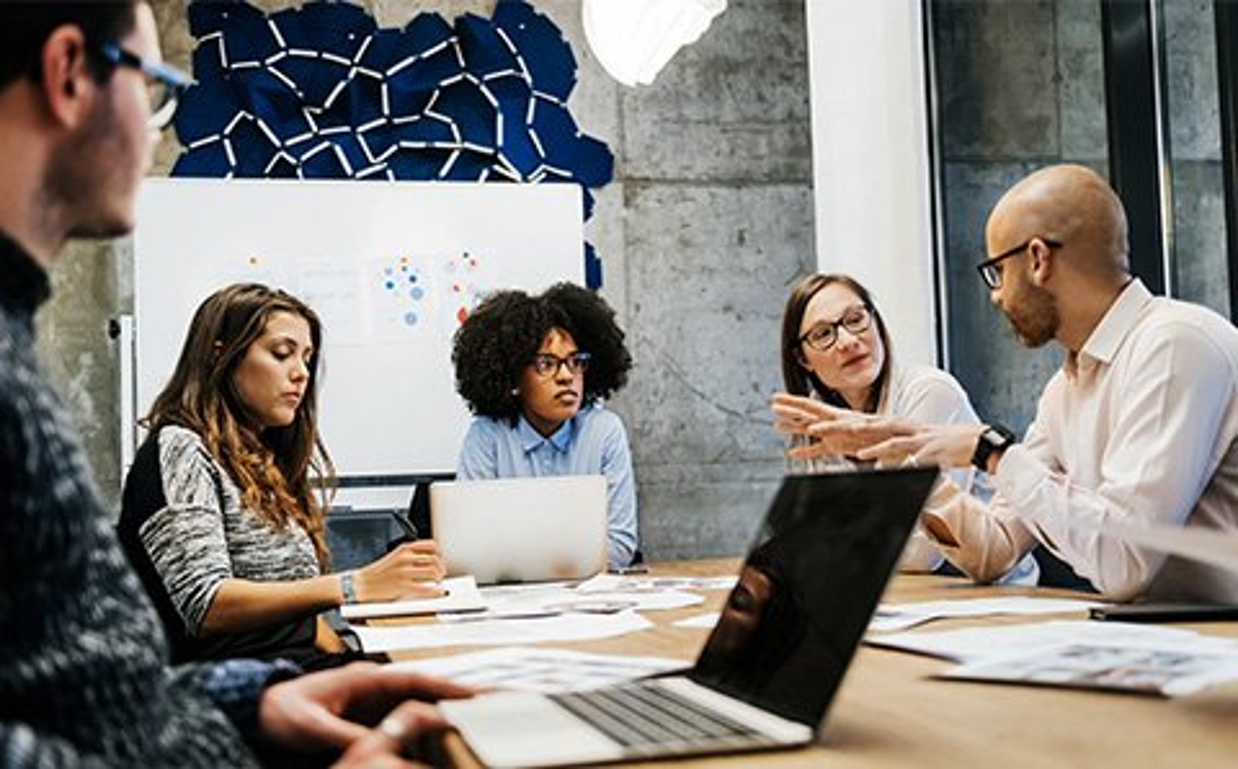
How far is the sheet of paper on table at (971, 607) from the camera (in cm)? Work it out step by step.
Opposite edges: (870, 623), (1099, 603)
Real size ≈ 32.1 cm
Size in the image = √((1099 − 870)² + (623 − 603)²) = 230 px
Focal length ≈ 1380 px
Depth = focal length × real size / size in the image = 1380 × 32.1 / 230 = 192.6 cm
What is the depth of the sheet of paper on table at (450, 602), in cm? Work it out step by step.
Opposite edges: (340, 608), (482, 595)
Real size ≈ 25.3 cm
Size in the image = √((482 − 340)² + (608 − 595)²) = 143 px
Depth = focal length × real size / size in the image = 1380 × 25.3 / 143 = 244.2 cm
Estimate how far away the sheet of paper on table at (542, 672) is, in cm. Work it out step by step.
Opposite edges: (393, 665), (688, 665)
Real size ≈ 31.0 cm
Size in the image = 688 − 393 = 295 px
Depth = focal length × real size / size in the image = 1380 × 31.0 / 295 = 145.0 cm
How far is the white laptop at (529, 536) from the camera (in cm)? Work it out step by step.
Opposite edges: (432, 534), (608, 527)
Real size ≈ 37.5 cm
Size in the image = √((608 − 432)² + (534 − 527)²) = 176 px
Depth = focal length × real size / size in the image = 1380 × 37.5 / 176 = 294.0 cm
